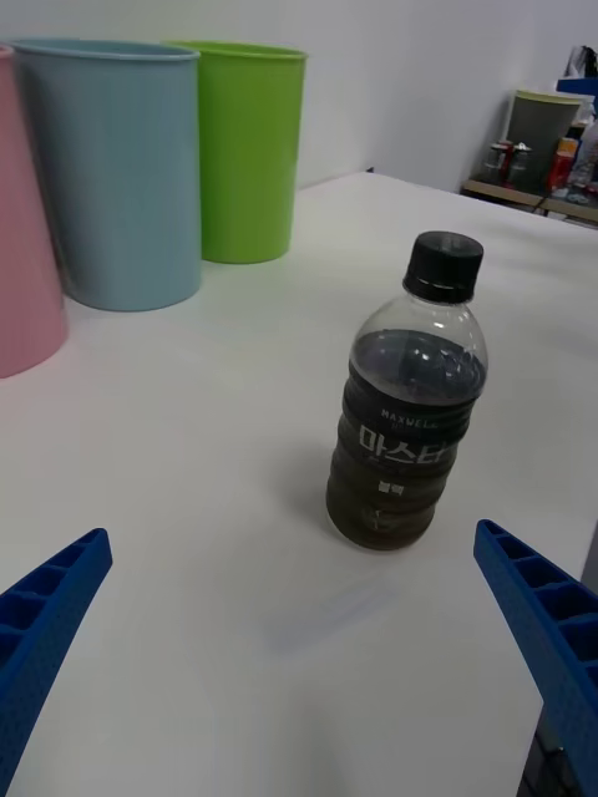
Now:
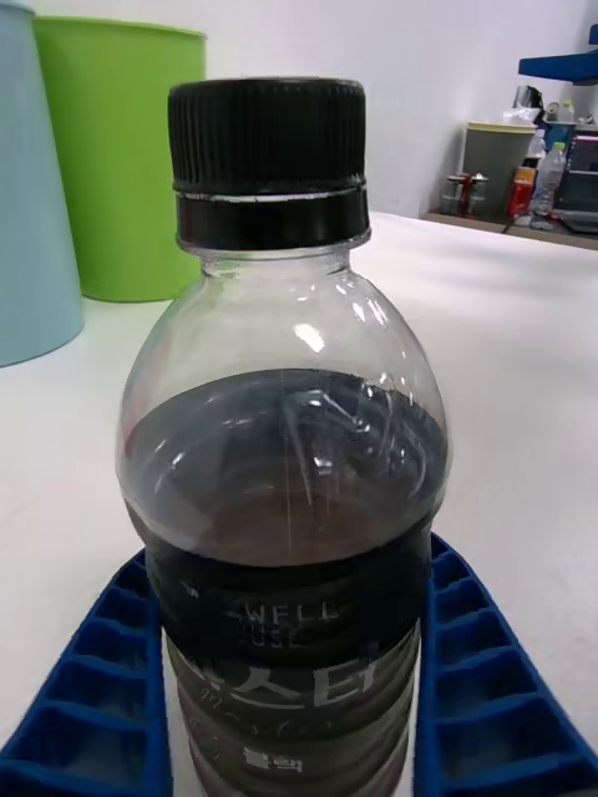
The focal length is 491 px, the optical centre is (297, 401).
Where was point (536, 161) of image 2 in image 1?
[581, 130]
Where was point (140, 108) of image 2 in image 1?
[257, 116]
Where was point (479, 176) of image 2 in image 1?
[522, 145]
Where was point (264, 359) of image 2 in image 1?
[408, 324]
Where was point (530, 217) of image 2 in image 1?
[567, 189]
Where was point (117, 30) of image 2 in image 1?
[248, 59]
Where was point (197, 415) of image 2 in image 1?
[380, 343]
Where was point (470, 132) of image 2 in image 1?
[517, 100]
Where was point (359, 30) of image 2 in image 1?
[422, 11]
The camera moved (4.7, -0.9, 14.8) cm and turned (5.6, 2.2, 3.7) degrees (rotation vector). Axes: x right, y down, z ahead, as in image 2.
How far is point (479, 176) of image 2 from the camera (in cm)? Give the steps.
Same point in image 1: (522, 145)
Lens distortion: small
With the camera's turn undone = (522, 145) rotated by (-5.6, -2.2, -3.7) degrees = (476, 194)
Parallax in y = 194 − 176 = 18 px
Pixels from centre = 194 − 401 = -207 px
Depth = (focal length × move down − pixels from centre × move ahead) / parallax = (491 × (-0.9) − (-207) × 14.8) / 18 = (-441.9 − (-3063.6)) / 18 = 2621.7 / 18 = 145.6 cm
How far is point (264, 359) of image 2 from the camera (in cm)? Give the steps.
Same point in image 1: (408, 324)
Lens distortion: small
With the camera's turn undone = (408, 324) rotated by (-5.6, -2.2, -3.7) degrees = (384, 367)
Parallax in x = 384 − 264 = 120 px
Pixels from centre = 384 − 297 = 87 px
Depth = (focal length × move right − pixels from centre × move ahead) / parallax = (491 × 4.7 − 87 × 14.8) / 120 = (2307.7 − 1287.6) / 120 = 1020.1 / 120 = 8.5 cm
